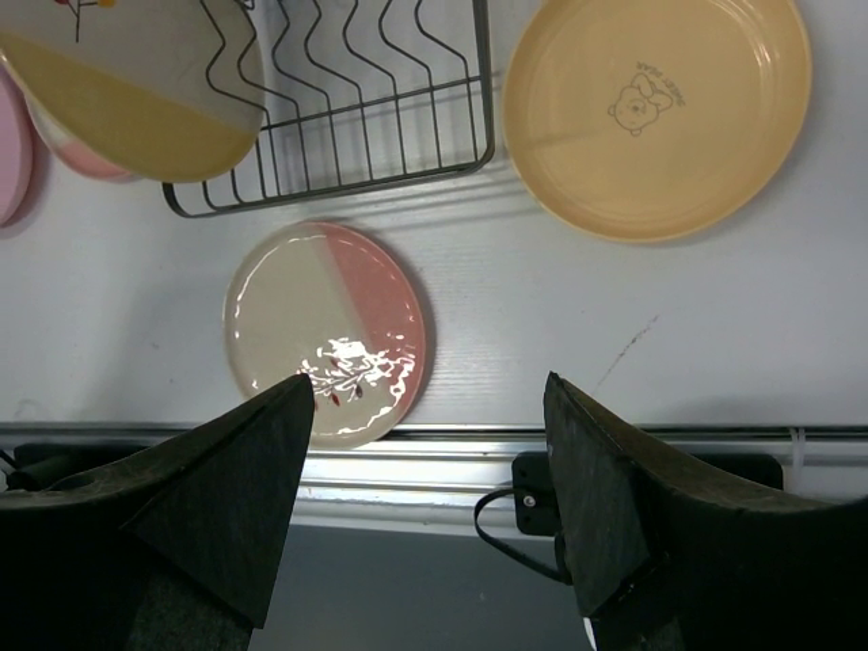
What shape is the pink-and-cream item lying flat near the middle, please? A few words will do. Round, like a disc
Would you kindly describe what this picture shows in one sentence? Several colourful plates and a dark wire rack sit on a white surface, with two dark gripper fingers reaching in from the bottom.
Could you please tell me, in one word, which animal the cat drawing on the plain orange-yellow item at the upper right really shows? Bear
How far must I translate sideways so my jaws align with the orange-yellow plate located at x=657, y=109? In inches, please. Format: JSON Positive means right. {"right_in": 6.2}
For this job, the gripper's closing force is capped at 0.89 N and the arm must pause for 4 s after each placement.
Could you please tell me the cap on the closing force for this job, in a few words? 0.89 N
